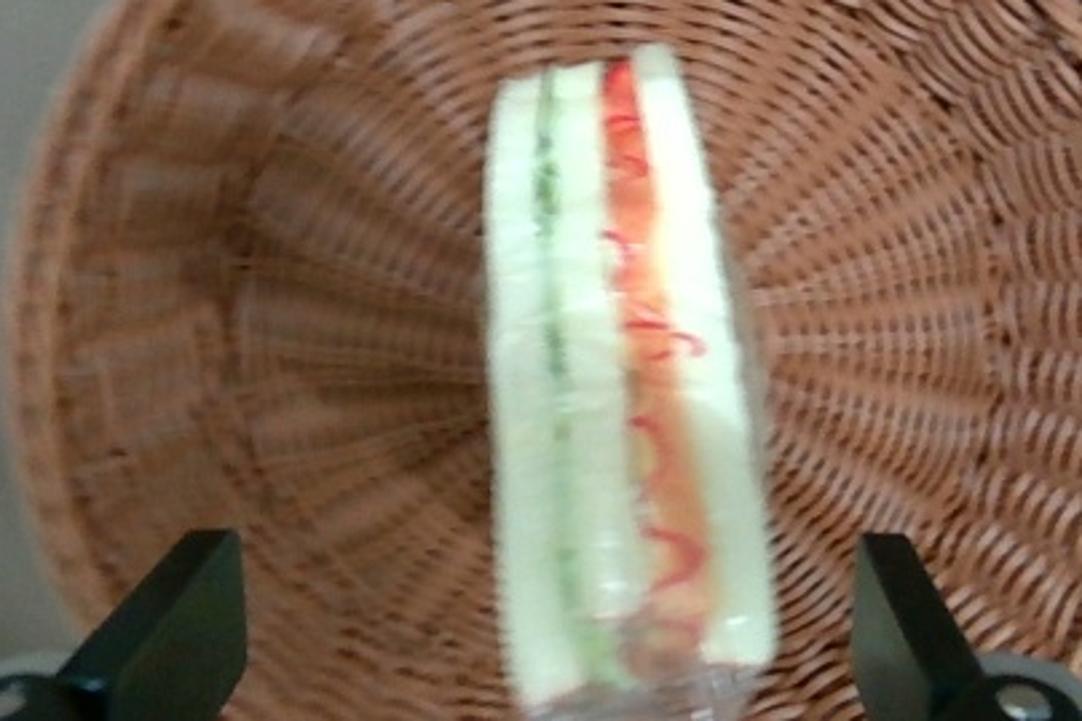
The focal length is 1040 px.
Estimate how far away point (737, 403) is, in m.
0.20
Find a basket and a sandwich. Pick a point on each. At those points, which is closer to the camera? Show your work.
Basket: at (976, 92), depth ≈ 27.6 cm
Sandwich: at (622, 363), depth ≈ 20.0 cm
Comparison: 20.0 < 27.6
Closer: sandwich
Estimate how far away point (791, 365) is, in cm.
29.2
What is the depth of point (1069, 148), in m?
0.26
